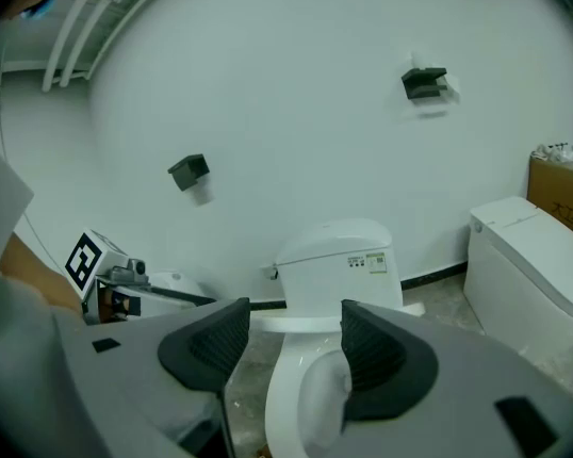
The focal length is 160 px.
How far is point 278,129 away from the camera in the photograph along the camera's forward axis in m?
0.599

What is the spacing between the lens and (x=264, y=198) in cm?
75.4

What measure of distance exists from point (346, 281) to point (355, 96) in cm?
68.6

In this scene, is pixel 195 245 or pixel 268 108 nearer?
pixel 268 108

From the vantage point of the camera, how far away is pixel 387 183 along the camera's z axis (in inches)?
23.63

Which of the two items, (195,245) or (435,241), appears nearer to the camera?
(435,241)

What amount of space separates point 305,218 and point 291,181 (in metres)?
0.188

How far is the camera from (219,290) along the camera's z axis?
1.175 m

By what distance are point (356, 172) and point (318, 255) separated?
0.396 metres

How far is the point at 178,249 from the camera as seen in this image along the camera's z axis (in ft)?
3.547

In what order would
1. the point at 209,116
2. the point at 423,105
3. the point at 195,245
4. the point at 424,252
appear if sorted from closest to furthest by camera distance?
the point at 423,105 → the point at 209,116 → the point at 424,252 → the point at 195,245

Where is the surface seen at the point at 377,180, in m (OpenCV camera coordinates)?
(0.388, -0.204, 0.605)

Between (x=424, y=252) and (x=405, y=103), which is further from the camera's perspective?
(x=424, y=252)

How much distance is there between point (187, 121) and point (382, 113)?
0.907 meters

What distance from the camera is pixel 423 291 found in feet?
2.421

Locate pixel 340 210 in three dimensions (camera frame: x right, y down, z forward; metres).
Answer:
(0.245, -0.084, 0.702)

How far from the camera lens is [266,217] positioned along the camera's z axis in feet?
2.621

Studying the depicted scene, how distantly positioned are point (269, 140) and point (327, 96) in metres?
0.297

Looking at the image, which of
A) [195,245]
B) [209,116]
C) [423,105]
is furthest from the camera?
[195,245]

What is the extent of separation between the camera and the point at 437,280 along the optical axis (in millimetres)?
731

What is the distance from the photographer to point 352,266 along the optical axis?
17.70 inches

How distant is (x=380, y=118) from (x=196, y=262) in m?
1.370

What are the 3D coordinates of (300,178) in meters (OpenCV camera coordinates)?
(0.061, -0.220, 0.675)
